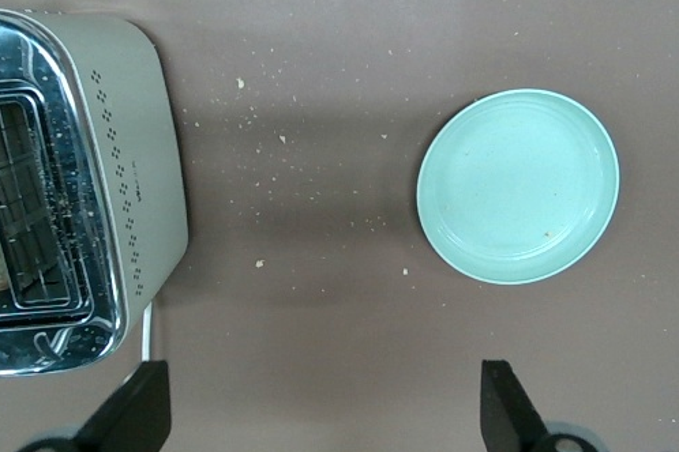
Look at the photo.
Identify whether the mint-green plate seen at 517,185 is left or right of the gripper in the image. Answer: right
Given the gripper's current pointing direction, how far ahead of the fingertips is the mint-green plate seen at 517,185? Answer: 36.9 cm
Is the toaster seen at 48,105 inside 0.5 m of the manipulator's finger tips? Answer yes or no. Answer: yes
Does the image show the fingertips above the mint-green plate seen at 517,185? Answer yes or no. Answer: no
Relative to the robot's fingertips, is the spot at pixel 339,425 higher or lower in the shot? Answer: lower
